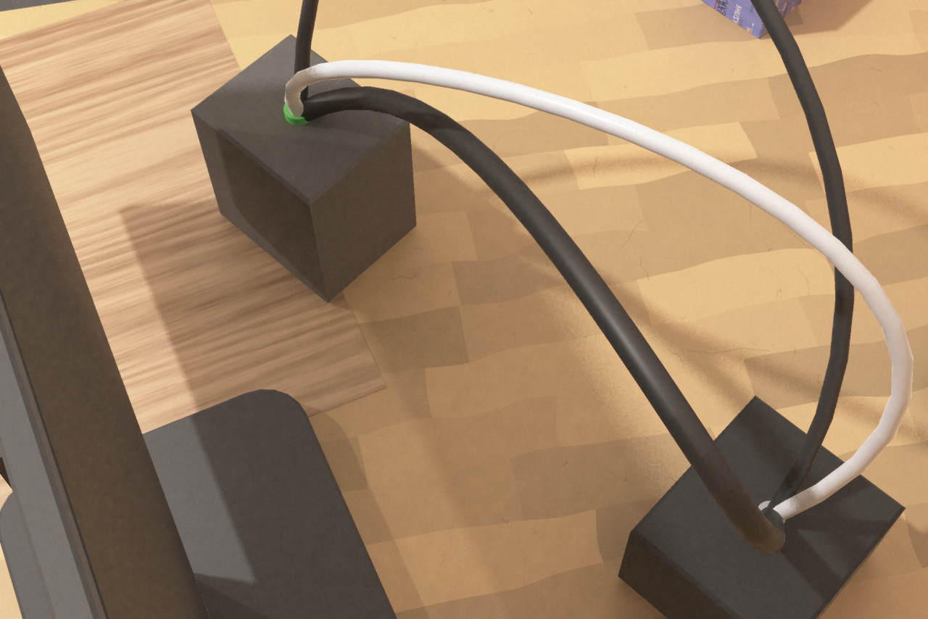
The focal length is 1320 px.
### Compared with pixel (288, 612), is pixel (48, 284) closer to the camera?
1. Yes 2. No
1

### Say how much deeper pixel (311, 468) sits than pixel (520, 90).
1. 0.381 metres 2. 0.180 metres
2

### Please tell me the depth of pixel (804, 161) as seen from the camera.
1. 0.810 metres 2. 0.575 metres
1

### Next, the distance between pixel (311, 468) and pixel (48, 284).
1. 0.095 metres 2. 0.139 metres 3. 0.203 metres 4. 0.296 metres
4

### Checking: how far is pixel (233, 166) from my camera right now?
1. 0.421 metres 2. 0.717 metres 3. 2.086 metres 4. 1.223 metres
2

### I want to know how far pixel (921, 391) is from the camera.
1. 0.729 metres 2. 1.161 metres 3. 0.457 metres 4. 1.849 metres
1

